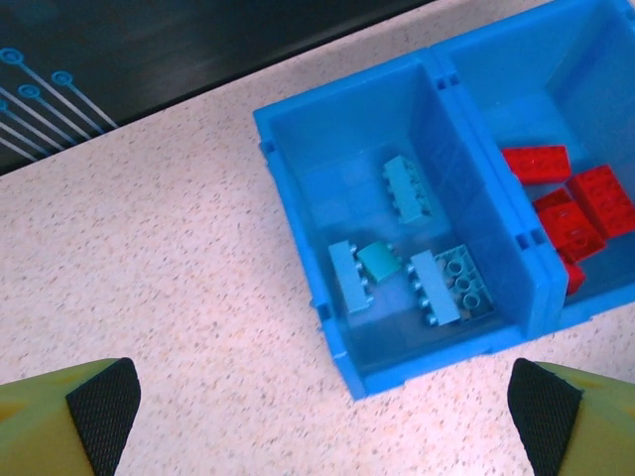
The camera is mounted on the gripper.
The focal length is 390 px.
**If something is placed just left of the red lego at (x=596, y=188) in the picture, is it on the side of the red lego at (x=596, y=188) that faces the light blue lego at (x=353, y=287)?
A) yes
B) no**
A

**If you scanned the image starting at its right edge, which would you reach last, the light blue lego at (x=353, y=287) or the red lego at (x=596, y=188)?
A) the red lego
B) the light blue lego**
B

